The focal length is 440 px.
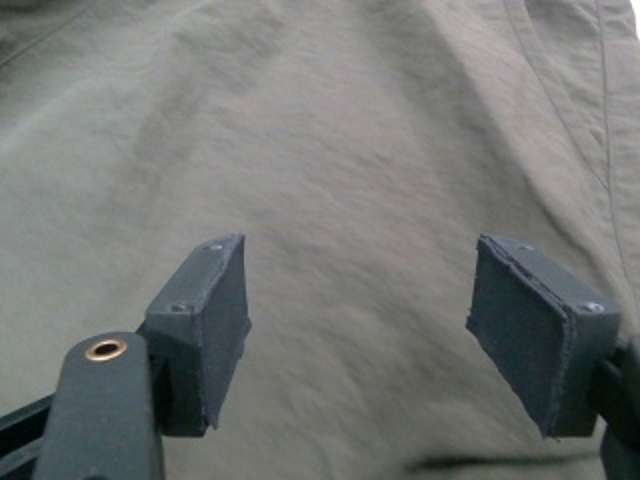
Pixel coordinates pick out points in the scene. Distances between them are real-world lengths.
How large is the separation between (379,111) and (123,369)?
0.134 metres

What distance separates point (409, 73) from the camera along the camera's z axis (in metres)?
0.171

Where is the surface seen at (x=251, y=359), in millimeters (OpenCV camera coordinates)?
(-20, 34, 125)

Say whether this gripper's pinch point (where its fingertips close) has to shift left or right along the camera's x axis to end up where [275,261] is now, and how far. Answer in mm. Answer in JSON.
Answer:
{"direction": "left", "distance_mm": 24}

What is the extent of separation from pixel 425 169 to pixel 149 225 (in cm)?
9.8

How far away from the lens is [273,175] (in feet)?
0.503

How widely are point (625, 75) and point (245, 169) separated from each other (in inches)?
5.98

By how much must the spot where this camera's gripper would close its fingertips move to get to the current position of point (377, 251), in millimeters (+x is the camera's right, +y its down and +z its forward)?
(8, -3, 28)

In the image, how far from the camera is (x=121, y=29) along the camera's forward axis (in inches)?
7.76

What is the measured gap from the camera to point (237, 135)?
0.163 metres

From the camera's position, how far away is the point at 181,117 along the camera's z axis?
6.66 inches

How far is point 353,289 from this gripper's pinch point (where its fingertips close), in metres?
0.022

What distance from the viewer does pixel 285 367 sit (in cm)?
12.4

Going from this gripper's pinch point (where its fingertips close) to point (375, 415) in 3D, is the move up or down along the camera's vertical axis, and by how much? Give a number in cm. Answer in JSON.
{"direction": "down", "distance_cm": 4.0}

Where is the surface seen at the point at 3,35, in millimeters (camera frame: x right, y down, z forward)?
(-128, -83, 177)

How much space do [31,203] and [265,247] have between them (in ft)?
0.272

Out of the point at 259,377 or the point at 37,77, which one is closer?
the point at 259,377

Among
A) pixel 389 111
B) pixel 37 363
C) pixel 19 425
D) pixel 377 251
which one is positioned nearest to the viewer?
pixel 19 425

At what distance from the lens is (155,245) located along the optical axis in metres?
0.145

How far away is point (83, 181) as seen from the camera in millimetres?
154

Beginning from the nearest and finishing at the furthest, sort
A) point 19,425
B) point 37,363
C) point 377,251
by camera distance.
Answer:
point 19,425, point 37,363, point 377,251

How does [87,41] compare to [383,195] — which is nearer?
[383,195]

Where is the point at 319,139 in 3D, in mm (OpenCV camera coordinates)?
(0, -37, 160)

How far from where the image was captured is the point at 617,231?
142mm

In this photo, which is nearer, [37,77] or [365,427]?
[365,427]

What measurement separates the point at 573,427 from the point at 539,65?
14.9 centimetres

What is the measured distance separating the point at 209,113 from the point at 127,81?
1.62 inches
